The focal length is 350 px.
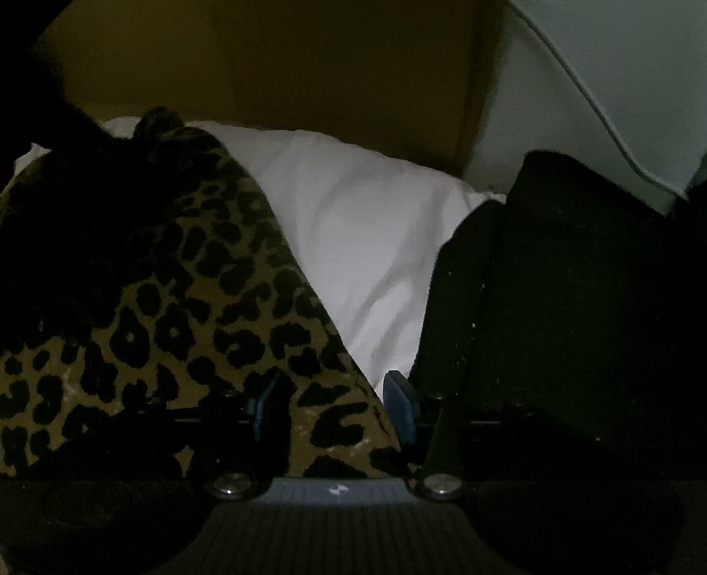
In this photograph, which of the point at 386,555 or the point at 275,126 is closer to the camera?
the point at 386,555

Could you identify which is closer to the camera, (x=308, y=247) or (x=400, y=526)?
(x=400, y=526)

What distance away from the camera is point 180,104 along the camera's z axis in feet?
1.183

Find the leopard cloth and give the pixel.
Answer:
(162, 306)

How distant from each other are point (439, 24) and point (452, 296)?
18.4 centimetres

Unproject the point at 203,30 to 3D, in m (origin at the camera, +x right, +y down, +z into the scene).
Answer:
(-0.148, -0.262, 0.274)

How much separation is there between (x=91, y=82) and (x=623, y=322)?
0.733m

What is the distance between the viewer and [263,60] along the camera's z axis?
10.82 inches

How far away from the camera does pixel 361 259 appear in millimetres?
245

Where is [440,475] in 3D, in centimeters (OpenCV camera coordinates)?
(1.6, 3.5, 6.0)

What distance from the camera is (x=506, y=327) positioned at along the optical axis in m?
0.194

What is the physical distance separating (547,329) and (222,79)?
0.364 meters

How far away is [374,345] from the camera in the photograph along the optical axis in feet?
0.692

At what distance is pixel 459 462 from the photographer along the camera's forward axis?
64mm

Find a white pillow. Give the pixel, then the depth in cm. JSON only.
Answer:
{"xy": [358, 238], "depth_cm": 25.3}

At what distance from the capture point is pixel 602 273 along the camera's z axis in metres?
0.201

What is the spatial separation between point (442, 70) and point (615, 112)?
0.132 metres

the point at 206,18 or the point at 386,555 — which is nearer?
the point at 386,555

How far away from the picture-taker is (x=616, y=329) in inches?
7.18
